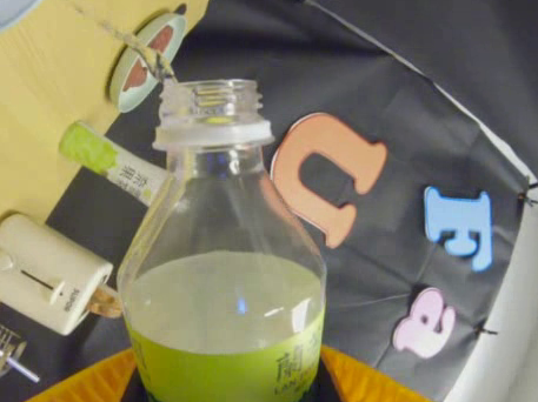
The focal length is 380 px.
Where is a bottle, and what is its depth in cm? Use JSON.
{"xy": [223, 267], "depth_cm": 9.9}
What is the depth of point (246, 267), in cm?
10.0
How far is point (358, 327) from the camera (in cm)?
90.7
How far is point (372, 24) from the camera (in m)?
0.897
